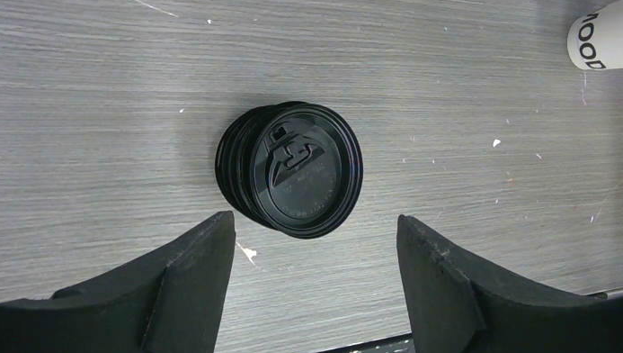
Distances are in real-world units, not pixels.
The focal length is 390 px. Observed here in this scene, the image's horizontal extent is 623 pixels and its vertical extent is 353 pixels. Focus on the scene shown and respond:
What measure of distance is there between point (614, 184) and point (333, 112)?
0.424m

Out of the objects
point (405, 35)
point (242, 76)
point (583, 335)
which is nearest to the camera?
point (583, 335)

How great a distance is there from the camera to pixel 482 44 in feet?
1.288

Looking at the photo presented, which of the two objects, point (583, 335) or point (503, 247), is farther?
point (503, 247)

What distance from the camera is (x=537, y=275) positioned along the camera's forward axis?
44.5 centimetres

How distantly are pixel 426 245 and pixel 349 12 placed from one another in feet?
0.937

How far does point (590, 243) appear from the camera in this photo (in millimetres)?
472

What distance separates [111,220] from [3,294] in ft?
0.275

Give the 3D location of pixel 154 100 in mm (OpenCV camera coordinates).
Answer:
(-118, -57, 294)

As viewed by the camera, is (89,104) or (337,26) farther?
(337,26)

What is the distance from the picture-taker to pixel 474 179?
1.320 ft

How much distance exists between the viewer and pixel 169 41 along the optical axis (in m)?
0.294

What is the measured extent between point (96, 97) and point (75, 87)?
0.015 meters

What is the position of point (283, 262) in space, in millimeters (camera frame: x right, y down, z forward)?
(-24, 75, 340)

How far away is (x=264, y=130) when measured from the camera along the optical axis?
0.254m

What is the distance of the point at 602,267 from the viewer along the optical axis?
48.5cm

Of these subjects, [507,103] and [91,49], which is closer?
[91,49]

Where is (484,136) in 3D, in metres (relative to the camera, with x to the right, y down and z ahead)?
(0.182, -0.042, 0.403)

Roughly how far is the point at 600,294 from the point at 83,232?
1.912 ft

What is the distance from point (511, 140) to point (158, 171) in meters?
0.357

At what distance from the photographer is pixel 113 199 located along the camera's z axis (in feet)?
0.953

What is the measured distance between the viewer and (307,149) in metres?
0.278

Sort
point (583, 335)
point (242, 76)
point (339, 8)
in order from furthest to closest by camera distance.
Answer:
point (339, 8) → point (242, 76) → point (583, 335)
